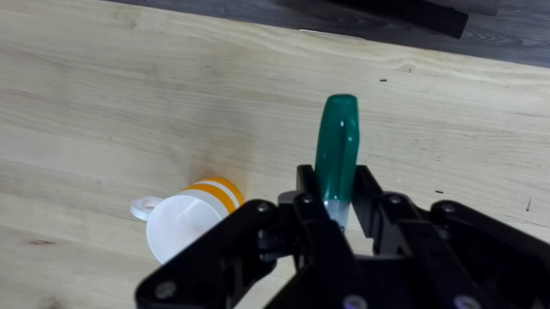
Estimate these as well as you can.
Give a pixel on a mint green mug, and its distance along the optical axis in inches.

Can't see any mint green mug

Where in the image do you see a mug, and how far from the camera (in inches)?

column 183, row 222, 10.9 inches

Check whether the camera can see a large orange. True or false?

False

